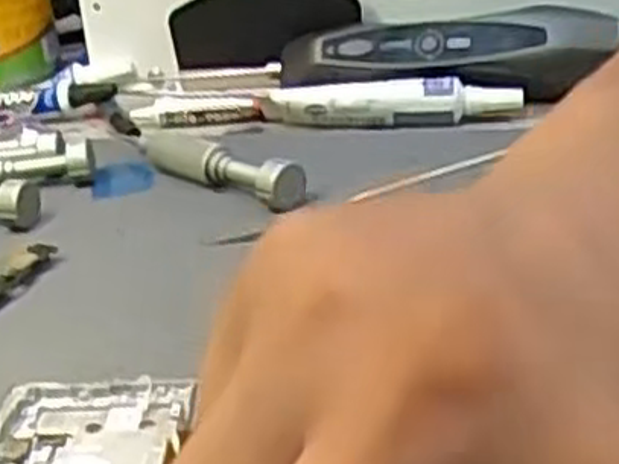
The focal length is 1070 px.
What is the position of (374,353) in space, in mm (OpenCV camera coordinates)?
(8, 14, 129)

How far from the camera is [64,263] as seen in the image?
34.9 centimetres

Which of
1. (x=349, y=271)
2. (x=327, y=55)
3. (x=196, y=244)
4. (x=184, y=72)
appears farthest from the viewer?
(x=184, y=72)

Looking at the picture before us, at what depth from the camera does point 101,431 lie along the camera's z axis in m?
0.258

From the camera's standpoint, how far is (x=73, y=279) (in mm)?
345

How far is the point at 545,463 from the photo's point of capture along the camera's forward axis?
4.73 inches

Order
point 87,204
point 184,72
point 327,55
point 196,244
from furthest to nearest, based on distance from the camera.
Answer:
point 184,72, point 327,55, point 87,204, point 196,244

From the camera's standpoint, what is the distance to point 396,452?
121 mm

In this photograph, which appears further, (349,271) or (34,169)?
(34,169)

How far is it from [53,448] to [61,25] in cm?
39.8

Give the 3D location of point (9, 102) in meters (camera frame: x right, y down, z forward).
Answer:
(-0.141, -0.061, 0.497)

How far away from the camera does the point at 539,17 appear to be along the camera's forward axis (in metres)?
0.449

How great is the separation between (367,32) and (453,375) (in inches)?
13.75

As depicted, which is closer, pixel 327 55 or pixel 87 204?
pixel 87 204

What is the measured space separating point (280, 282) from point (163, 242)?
0.735 ft

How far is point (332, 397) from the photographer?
0.130 m

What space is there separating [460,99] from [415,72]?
2.3 cm

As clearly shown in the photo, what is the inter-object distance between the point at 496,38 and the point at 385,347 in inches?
13.48

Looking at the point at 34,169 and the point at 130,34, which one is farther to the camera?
the point at 130,34

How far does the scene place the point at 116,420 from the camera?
261 millimetres

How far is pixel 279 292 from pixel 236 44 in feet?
1.240

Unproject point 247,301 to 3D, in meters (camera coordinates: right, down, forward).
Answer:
(-0.009, 0.010, 0.148)

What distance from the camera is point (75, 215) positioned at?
0.386m
